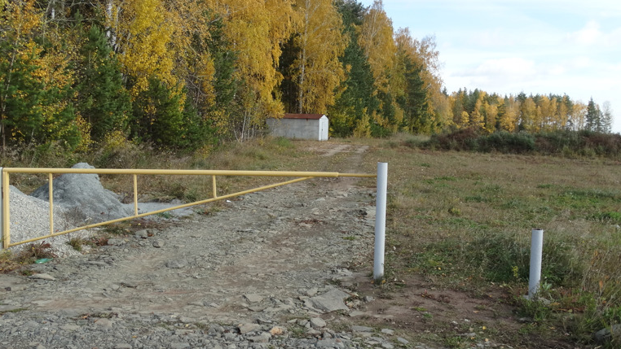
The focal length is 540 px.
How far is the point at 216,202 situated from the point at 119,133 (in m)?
6.75

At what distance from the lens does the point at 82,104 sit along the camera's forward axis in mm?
15879

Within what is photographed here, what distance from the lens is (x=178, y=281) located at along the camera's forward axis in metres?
6.08

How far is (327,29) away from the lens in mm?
42122

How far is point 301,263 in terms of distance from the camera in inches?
275

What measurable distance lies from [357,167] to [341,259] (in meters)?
15.8

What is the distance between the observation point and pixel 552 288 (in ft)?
18.2

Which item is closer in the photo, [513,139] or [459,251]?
[459,251]

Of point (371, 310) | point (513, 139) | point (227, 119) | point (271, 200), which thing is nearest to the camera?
point (371, 310)

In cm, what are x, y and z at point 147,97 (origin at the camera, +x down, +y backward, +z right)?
(-268, -1884, -563)

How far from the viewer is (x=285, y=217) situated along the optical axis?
34.3 feet

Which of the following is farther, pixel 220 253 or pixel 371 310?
pixel 220 253

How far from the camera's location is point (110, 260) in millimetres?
6922

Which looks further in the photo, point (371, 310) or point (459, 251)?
point (459, 251)

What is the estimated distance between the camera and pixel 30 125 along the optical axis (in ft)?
42.8

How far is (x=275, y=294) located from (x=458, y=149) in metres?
33.8

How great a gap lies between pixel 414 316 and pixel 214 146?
1864cm

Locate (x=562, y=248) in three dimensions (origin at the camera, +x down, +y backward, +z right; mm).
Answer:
(887, -6338, 3018)

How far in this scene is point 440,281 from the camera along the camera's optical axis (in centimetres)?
610

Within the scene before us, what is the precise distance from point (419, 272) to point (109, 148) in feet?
41.4

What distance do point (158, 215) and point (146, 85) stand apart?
9984 mm

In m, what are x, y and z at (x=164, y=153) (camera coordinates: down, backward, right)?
(-0.73, -18.79, -5.07)

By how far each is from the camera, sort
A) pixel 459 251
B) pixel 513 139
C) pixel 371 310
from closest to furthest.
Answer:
pixel 371 310 < pixel 459 251 < pixel 513 139
